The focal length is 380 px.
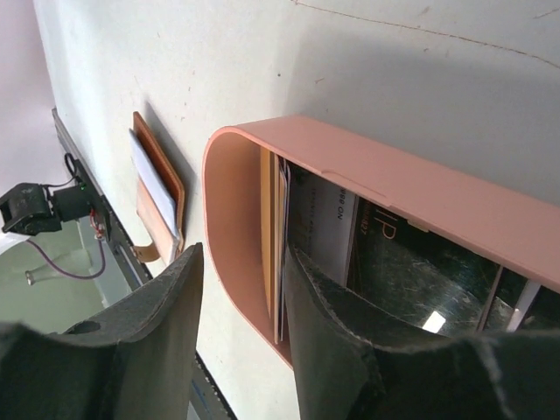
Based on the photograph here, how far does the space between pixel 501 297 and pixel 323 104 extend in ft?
0.334

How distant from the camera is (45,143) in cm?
88.8

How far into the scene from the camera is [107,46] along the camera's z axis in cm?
39.1

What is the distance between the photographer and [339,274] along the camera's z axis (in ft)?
0.536

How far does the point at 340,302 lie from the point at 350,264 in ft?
0.234

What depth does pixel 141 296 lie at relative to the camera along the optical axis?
0.091m

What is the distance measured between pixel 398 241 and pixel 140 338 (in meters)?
0.107

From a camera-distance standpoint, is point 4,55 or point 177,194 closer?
point 177,194

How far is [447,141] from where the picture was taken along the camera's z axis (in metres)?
0.131

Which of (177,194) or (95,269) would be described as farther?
(95,269)

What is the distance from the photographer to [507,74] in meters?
0.112

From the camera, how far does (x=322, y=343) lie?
0.077m

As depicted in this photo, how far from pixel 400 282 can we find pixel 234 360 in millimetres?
250

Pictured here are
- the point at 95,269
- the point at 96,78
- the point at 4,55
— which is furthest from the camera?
the point at 95,269

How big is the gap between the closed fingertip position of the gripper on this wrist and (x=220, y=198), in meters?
0.045

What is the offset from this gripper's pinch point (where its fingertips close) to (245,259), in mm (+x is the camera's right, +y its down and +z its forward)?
(-4, 9, 50)

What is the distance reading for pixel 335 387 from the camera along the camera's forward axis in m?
0.066

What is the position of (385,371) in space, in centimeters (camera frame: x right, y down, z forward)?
(1.3, 2.0, 4.7)

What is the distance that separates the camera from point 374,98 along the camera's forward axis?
0.149 metres

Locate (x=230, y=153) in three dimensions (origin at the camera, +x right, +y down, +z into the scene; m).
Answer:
(-0.023, -0.026, 0.172)

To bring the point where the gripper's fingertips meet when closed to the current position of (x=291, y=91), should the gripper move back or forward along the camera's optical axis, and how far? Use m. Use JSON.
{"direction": "forward", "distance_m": 0.036}

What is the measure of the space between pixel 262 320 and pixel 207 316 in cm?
20.7

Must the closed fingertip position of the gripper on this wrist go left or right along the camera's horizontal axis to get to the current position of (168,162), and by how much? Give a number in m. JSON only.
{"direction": "left", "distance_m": 0.081}

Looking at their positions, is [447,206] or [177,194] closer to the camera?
[447,206]

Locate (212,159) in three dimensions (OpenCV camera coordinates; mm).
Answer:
(-31, -23, 170)

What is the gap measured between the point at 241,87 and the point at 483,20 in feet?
0.435

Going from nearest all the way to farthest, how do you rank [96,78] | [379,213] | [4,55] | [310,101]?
[379,213]
[310,101]
[96,78]
[4,55]
